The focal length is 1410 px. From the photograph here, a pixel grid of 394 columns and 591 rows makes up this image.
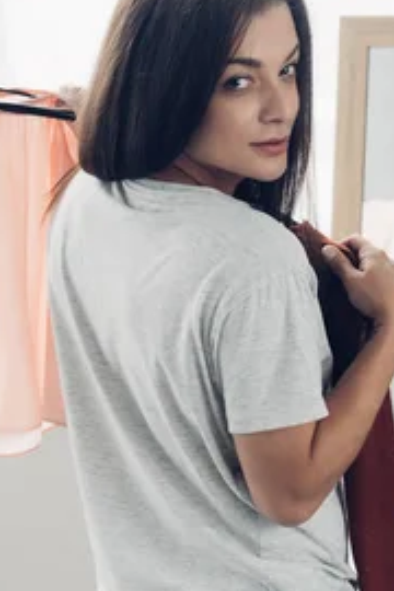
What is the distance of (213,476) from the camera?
127 cm

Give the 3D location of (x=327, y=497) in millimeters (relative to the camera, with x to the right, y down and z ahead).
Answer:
(125, 195, 1343)

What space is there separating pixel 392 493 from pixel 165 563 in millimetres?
372

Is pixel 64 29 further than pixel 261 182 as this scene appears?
Yes

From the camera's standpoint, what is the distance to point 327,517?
1344 millimetres

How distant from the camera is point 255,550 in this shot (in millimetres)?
1272

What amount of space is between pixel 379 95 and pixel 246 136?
113 centimetres

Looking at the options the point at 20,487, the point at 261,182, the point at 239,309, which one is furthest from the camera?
the point at 20,487

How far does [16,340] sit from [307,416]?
1.06 metres

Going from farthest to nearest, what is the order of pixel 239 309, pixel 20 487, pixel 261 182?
pixel 20 487
pixel 261 182
pixel 239 309

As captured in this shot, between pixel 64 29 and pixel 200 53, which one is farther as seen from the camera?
pixel 64 29

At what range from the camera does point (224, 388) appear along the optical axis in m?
1.23

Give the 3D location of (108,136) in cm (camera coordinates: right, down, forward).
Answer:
(-8, -14, 129)

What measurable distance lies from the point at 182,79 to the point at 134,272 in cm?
18

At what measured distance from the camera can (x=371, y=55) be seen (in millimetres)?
2386

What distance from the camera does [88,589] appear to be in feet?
8.70

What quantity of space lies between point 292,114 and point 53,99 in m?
0.94

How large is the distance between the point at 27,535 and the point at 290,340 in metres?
1.47

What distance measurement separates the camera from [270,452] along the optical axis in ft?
4.00

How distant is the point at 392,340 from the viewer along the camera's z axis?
52.8 inches

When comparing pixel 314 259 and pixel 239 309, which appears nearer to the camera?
pixel 239 309

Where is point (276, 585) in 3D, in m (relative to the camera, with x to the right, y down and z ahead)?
(0.07, 0.27, 1.27)

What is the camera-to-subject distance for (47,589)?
2.60m
